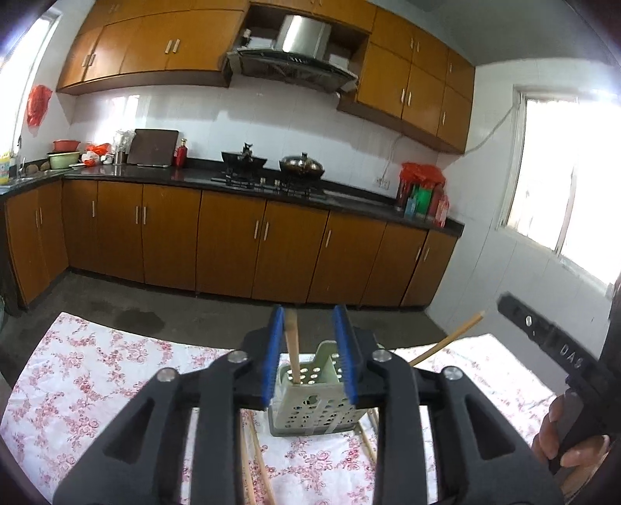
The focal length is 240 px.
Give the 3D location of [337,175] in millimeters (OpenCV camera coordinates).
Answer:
(236, -652, 1909)

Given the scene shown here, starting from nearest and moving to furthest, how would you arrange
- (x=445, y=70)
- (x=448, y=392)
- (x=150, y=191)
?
(x=448, y=392) → (x=150, y=191) → (x=445, y=70)

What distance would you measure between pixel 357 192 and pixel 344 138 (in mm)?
480

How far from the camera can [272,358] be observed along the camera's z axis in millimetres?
84

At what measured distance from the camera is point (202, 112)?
147.9 centimetres

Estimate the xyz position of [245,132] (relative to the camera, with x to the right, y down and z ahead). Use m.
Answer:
(-0.486, -0.929, 1.625)

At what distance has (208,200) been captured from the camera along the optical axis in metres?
1.240

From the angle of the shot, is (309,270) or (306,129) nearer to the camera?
(309,270)

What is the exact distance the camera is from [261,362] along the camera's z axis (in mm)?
81

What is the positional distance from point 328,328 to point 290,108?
1.660 meters

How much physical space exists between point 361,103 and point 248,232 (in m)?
1.155

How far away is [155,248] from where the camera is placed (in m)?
1.259

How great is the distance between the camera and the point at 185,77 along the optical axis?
3.816 feet

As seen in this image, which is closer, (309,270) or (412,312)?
(309,270)

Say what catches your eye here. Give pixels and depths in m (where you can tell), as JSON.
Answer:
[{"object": "chopstick", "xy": [292, 346]}, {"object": "pale perforated holder", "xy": [311, 408], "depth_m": 0.236}]

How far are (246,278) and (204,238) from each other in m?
0.369

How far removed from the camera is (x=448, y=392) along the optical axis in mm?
61

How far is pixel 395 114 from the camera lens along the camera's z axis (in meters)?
1.440
